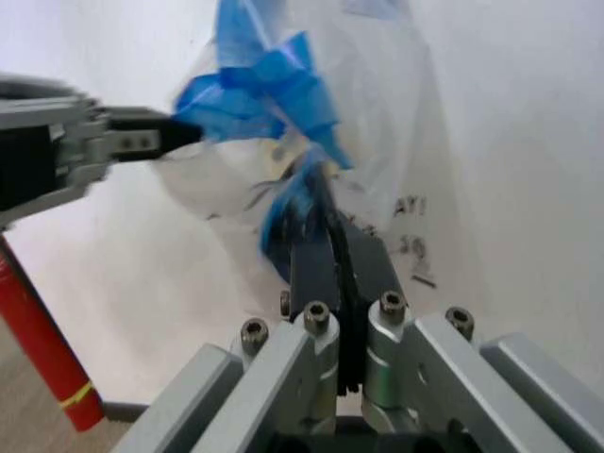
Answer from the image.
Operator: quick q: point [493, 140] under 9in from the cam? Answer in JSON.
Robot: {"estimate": false}
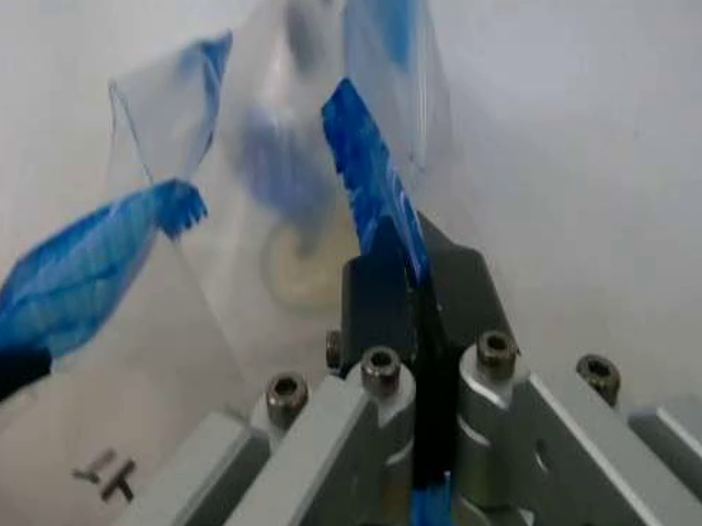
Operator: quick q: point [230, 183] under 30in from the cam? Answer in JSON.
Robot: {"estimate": true}
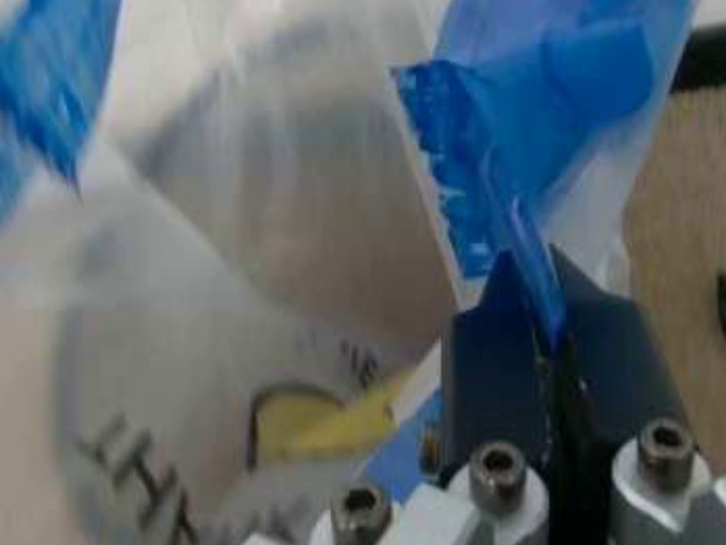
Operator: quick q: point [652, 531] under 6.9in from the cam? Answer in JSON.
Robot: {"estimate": true}
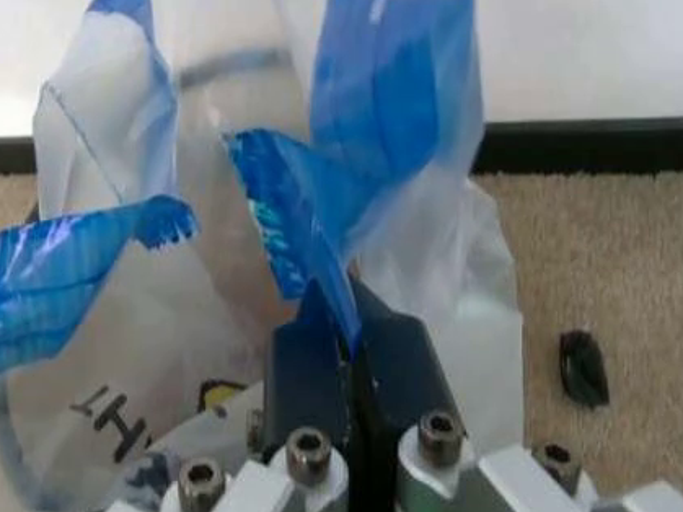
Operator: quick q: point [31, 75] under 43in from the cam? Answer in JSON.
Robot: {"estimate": true}
